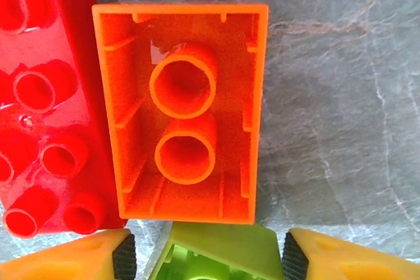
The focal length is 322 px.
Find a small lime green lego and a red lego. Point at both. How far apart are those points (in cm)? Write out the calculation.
Small lime green lego: at (224, 251), depth ≈ 8.0 cm
Red lego: at (15, 101), depth ≈ 7.1 cm
Gap across the image ≈ 6.0 cm
Depth gap = 8.0 - 7.1 = 0.9 cm
Straight-line distance = sqrt(gap across the image^2 + depth gap^2) = sqrt(6.0^2 + 0.9^2) = 6.1 cm
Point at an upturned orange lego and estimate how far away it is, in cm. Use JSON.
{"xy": [180, 133], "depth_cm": 6.7}
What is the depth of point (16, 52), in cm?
6.7
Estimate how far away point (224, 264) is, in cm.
8.6
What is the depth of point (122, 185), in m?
0.07
